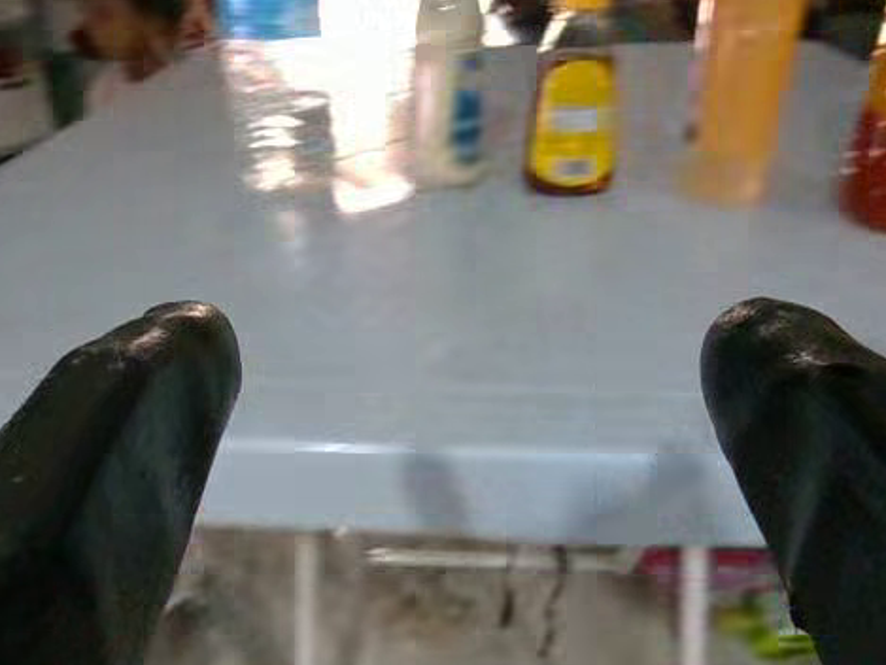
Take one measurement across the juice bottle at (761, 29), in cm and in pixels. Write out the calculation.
Real size ≈ 5.1 cm
Endpoints: (700, 16), (796, 37)
Apparent size = √((796 − 700)² + (37 − 16)²) = 98 px
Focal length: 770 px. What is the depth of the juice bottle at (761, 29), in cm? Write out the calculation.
Distance from the camera = focal length × real size ÷ apparent size = 770 × 5.1 ÷ 98 = 40.1 cm
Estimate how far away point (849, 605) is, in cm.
7.1
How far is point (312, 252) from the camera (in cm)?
39.9
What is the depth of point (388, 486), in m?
0.26
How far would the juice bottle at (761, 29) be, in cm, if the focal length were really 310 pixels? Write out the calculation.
Distance from the camera = focal length × real size ÷ apparent size = 310 × 5.1 ÷ 98 = 16.1 cm
